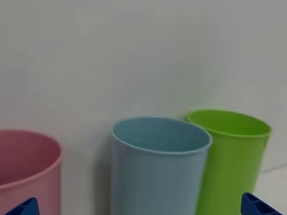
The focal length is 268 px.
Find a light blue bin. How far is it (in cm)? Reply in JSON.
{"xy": [156, 192], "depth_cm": 38.7}
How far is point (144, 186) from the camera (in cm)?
38.7
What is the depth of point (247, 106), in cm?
65.1
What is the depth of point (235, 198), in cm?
49.7
